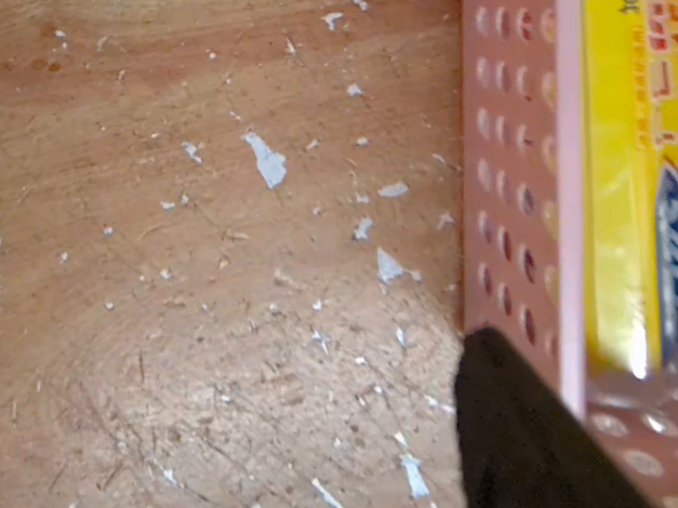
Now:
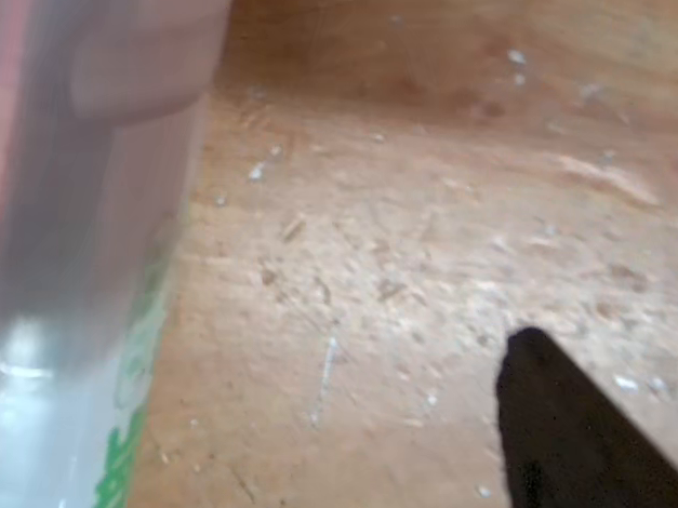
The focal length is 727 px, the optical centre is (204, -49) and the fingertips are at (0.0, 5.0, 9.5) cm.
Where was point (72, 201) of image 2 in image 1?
out of view
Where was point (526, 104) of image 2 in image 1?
[71, 58]
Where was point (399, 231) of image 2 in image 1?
[20, 156]
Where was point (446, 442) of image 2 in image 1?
[79, 282]
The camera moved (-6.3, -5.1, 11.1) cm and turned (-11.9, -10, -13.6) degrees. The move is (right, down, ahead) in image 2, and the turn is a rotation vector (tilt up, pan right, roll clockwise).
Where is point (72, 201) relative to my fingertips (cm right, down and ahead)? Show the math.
Match in image 1: out of view, so can't triangulate
Depth by eye ~ 10.4 cm
Right of the camera ~ -1.9 cm
Down from the camera ~ 3.4 cm
From the fingertips = (right, down, depth) - fingertips = (-1.9, 3.4, 10.4) - (0.0, 5.0, 9.5) = (-1.9, -1.6, 0.9) cm
Would the fingertips close on that exact spot? no
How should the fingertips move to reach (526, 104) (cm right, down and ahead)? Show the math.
Match in image 1: (71, 58)
Lens distortion: small
Corrected for the turn = (71, 58) rotated by (11.9, 10, 13.6) degrees = (196, -112)
Parallax in x = 196 - 526 = -330 px
Pixels from centre = 196 - 204 = -8 px
Depth = (focal length * move right - pixels from centre * move ahead) / parallax = (727 * (-6.3) - (-8) * 11.1) / (-330) = (-4580.1 - (-88.8)) / (-330) = -4491.3 / (-330) = 13.6 cm
Right of the camera ~ 6.0 cm
Down from the camera ~ 2.7 cm
From the fingertips = (right, down, depth) - fingertips = (6.0, 2.7, 13.6) - (0.0, 5.0, 9.5) = (6.0, -2.3, 4.1) cm
Would the fingertips close on that exact spot? no
